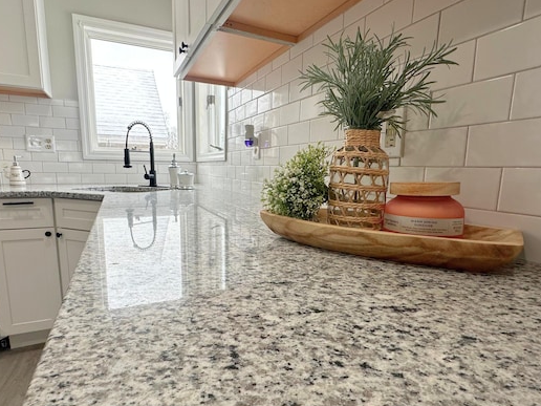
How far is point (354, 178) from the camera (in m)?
0.626
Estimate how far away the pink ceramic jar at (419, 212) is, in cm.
54.7
